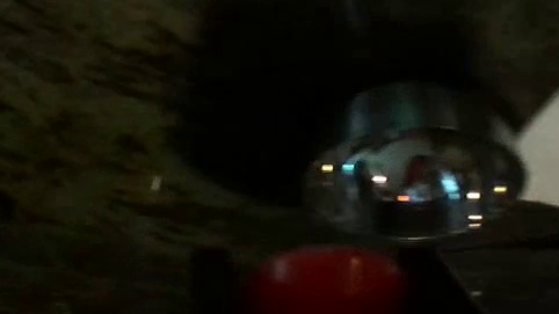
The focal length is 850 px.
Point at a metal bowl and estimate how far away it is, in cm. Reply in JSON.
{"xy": [413, 179], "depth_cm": 49.9}
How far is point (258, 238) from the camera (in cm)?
67.8
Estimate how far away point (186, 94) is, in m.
0.522
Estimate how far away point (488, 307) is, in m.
0.722
